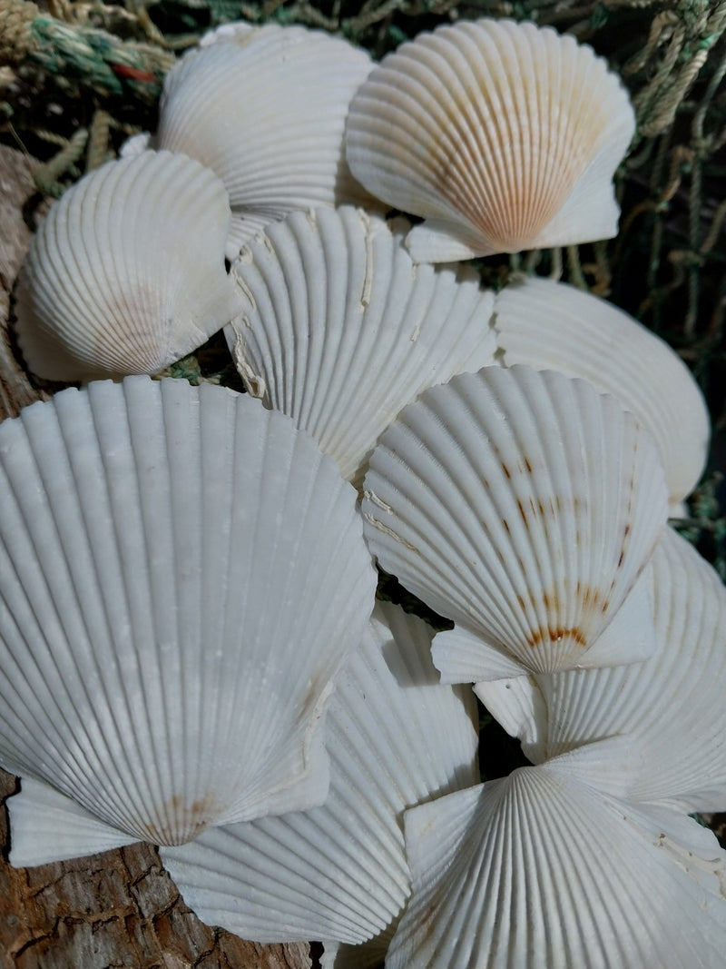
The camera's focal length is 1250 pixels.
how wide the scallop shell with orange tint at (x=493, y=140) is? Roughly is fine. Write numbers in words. Five centimetres.
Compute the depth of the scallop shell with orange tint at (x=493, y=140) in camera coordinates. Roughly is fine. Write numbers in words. Twenty-three centimetres.
